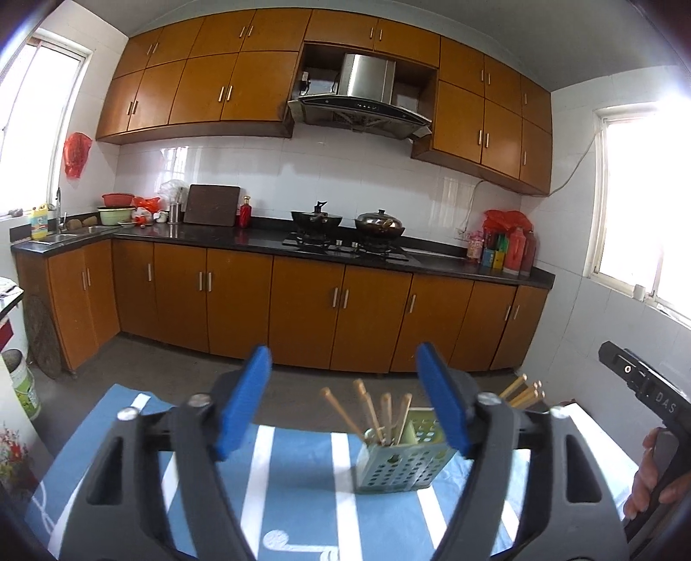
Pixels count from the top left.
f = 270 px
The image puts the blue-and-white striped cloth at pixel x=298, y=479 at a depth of 1.1 ft.
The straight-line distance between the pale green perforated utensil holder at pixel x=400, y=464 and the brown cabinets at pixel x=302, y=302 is 3.9 ft.
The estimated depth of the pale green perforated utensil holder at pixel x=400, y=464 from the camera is 0.9 ft.
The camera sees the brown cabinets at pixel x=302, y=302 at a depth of 4.7 ft.
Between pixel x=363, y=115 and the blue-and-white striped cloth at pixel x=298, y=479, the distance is 5.5 ft.
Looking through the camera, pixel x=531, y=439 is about 0.2 ft away.
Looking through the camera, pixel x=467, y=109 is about 4.5 ft away.
